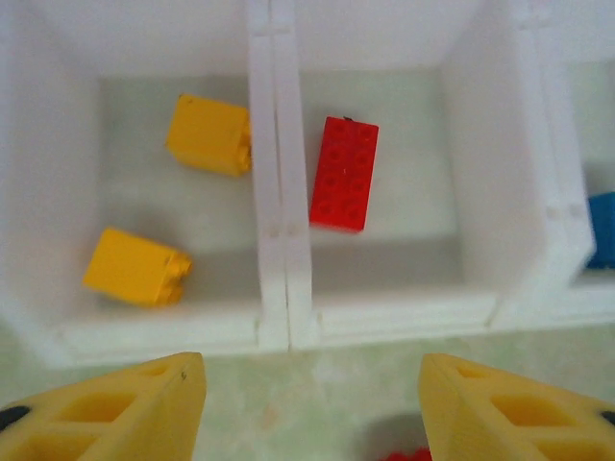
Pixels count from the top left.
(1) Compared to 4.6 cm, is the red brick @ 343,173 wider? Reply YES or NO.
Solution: NO.
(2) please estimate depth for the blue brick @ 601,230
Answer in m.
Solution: About 0.219 m.
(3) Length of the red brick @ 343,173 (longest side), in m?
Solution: Approximately 0.064 m.
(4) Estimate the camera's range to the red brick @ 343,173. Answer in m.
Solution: The camera is 0.214 m from the red brick @ 343,173.
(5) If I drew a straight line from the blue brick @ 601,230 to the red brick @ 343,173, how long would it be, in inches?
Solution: Somewhere around 6.1 in.
